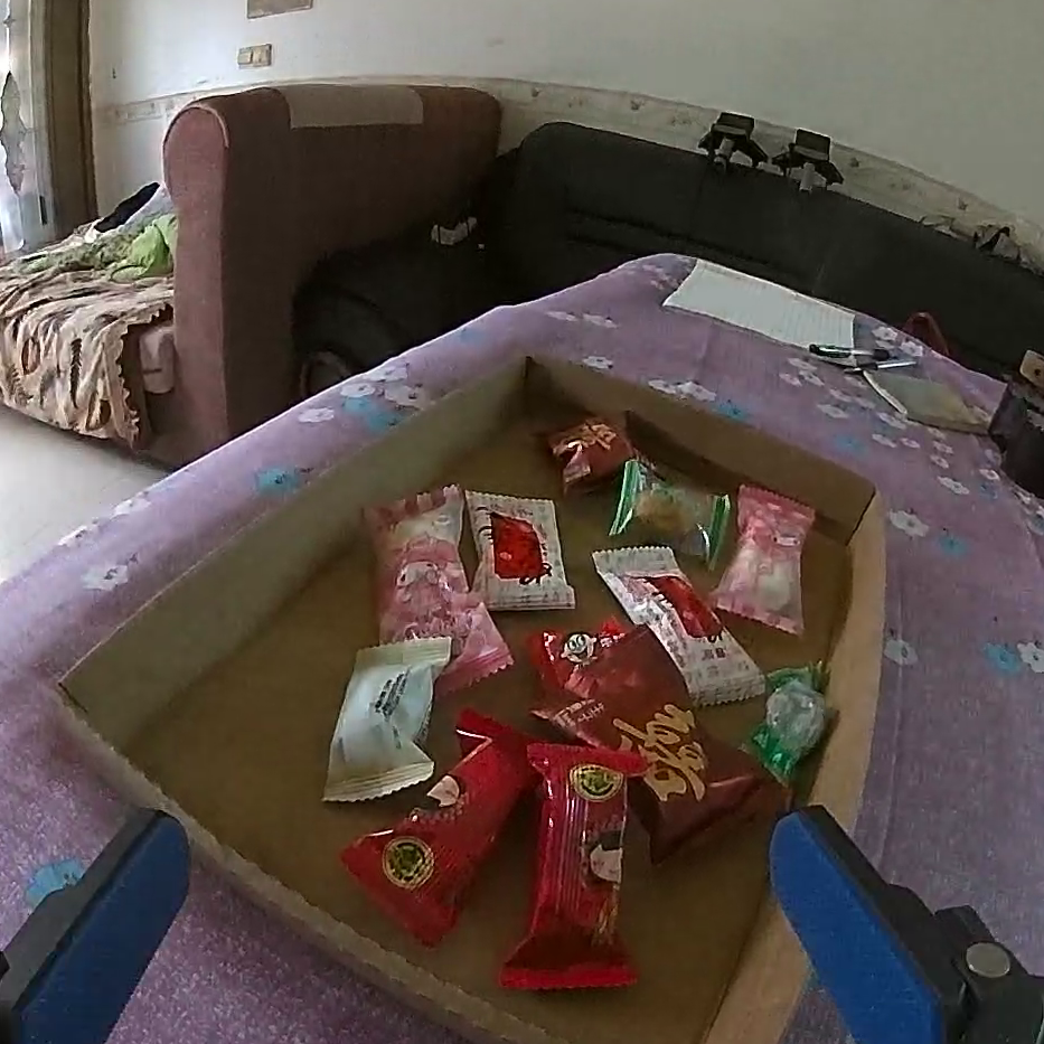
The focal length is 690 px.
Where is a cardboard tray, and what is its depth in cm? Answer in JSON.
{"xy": [210, 697], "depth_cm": 21.1}
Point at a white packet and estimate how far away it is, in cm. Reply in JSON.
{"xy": [385, 713], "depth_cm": 19.3}
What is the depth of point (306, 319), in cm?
131.3
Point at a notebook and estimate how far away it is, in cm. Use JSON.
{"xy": [721, 293], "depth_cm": 61.1}
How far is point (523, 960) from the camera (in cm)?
15.6
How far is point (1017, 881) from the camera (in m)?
0.179
